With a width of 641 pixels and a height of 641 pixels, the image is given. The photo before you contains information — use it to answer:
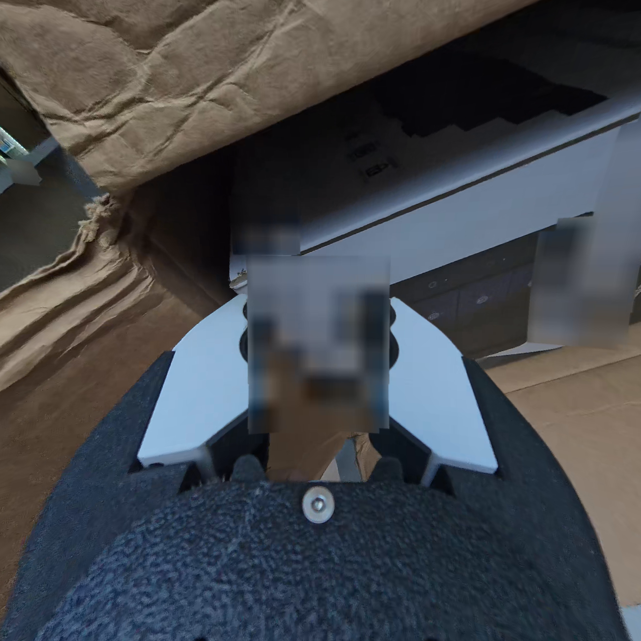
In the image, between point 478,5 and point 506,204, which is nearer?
point 478,5

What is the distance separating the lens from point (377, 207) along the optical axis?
13.0 cm

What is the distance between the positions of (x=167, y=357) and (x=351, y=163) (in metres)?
0.14

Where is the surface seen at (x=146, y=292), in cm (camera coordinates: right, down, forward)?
(-6.2, -1.0, 9.5)

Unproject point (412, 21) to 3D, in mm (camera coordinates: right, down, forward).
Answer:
(21, -67, 60)

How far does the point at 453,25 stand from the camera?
62mm

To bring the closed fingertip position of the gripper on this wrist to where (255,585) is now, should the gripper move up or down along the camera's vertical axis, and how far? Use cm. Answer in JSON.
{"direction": "down", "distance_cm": 5.0}

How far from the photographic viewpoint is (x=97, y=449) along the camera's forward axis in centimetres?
6.0

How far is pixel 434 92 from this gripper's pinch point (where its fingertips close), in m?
0.15

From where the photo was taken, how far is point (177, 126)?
0.07m

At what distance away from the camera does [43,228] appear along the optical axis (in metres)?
2.13

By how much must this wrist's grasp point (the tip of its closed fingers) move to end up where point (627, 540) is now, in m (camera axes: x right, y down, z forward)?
(0.225, 0.173, 0.055)

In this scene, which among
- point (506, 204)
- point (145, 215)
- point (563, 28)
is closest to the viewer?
point (145, 215)

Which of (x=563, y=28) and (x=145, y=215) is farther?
(x=563, y=28)

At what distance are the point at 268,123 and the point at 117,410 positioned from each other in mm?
84

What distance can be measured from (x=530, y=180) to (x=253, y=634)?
6.98 inches

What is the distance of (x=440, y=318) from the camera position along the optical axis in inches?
8.18

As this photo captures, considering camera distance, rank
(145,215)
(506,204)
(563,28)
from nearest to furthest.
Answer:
1. (145,215)
2. (506,204)
3. (563,28)

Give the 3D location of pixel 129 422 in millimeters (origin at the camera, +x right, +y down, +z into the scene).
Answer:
(-47, 25, 66)

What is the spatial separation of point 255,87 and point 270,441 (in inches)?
6.12

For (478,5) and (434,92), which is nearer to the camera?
(478,5)

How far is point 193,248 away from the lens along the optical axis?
135 millimetres

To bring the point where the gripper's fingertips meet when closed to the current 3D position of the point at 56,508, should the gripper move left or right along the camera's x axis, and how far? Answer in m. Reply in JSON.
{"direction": "left", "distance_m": 0.049}

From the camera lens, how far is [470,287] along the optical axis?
18.3 cm

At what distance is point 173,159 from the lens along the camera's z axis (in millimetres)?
71

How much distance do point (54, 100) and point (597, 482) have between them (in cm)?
37.6
